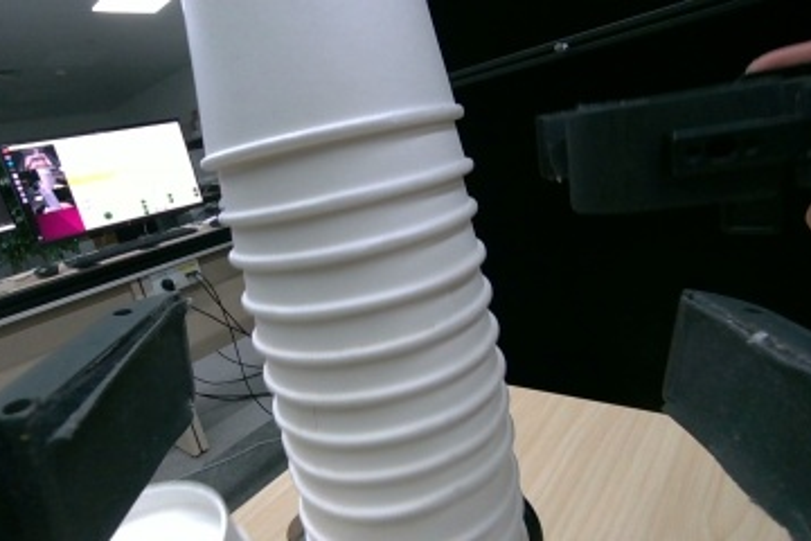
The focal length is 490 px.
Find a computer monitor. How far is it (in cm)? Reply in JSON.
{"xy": [107, 179], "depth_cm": 166.9}
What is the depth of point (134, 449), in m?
0.072
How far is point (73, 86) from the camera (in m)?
4.715
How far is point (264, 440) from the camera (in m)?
1.694
